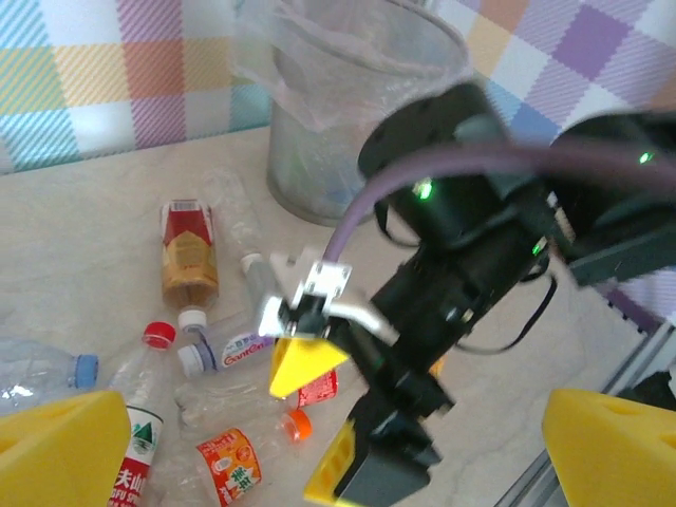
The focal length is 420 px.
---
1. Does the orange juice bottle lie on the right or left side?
left
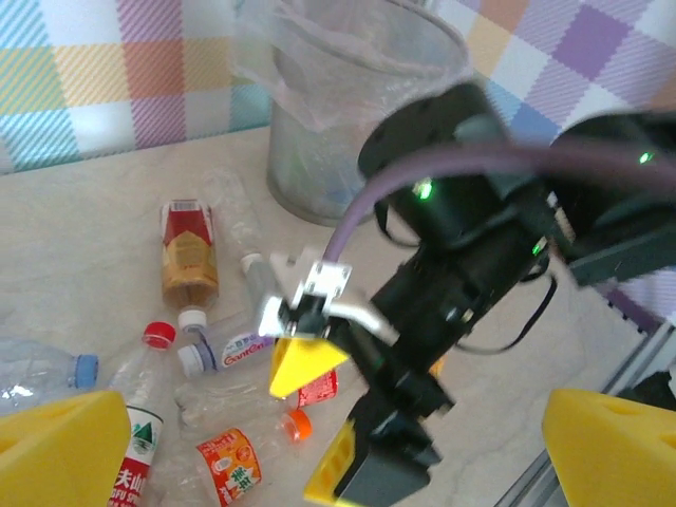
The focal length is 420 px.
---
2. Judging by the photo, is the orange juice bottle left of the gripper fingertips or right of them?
left
